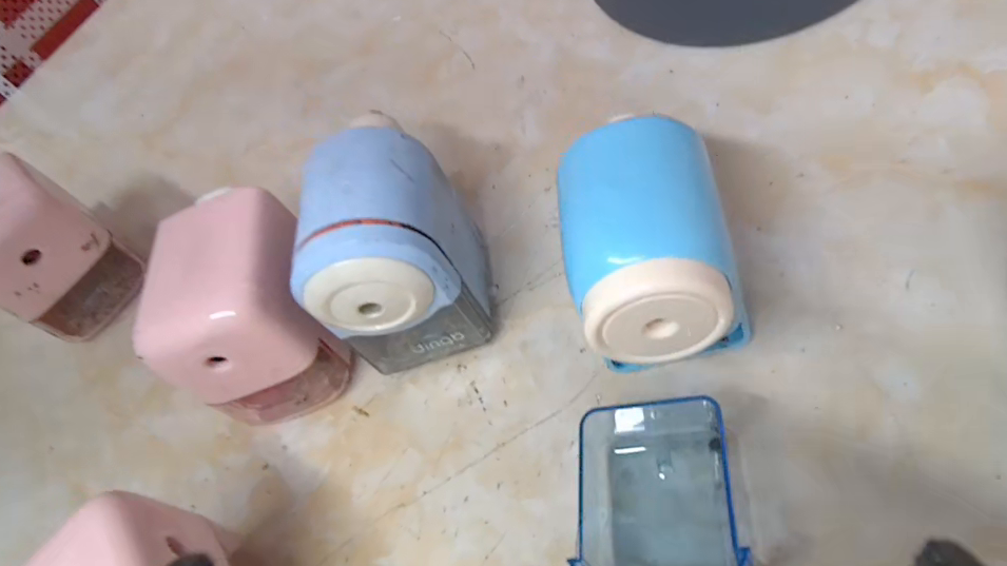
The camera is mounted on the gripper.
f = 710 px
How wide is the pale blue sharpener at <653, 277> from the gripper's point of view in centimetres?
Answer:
5.4 centimeters
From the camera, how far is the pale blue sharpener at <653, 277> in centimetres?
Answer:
21.9 centimeters
